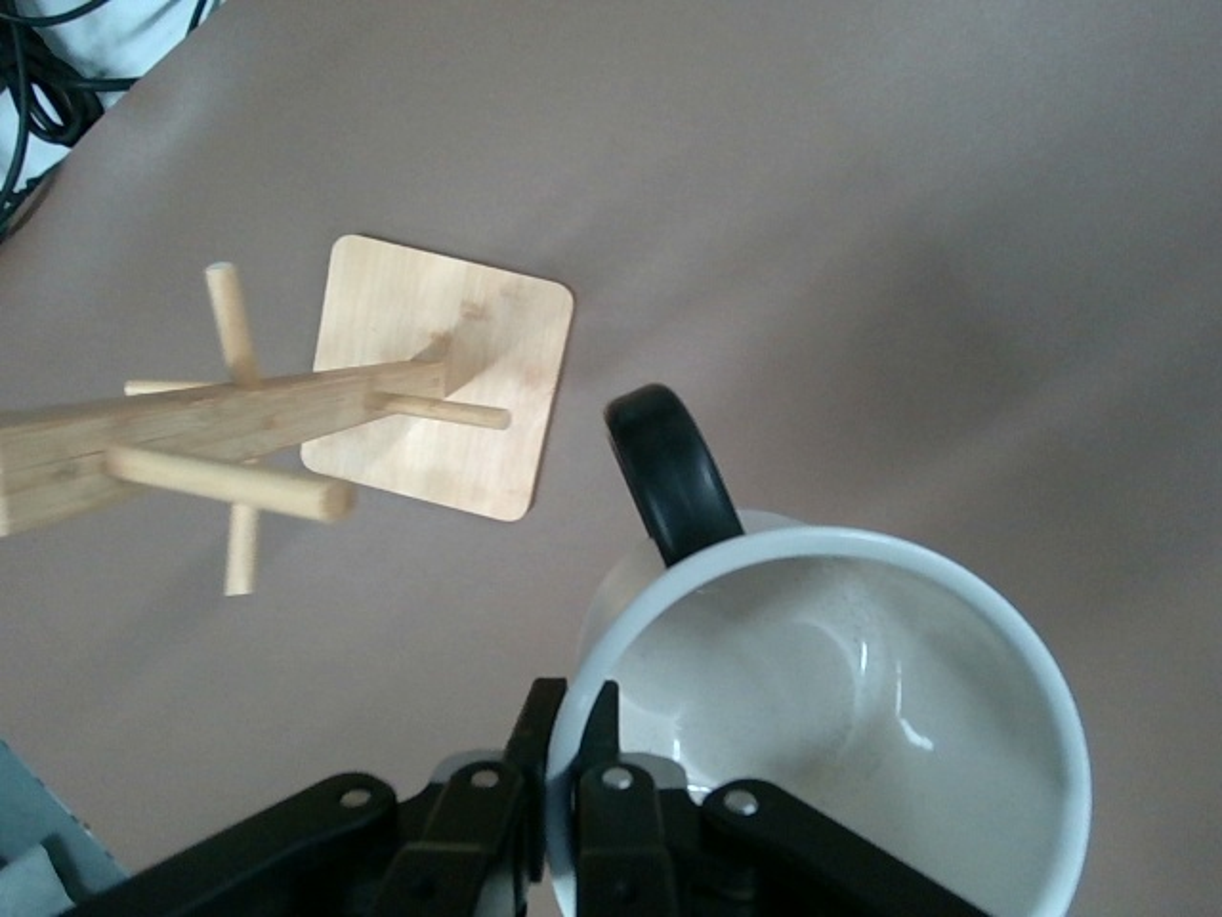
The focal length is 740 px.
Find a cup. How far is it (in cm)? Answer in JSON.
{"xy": [842, 667], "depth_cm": 17.8}
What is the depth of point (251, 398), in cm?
26.3
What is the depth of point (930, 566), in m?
0.128
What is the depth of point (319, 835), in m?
0.102
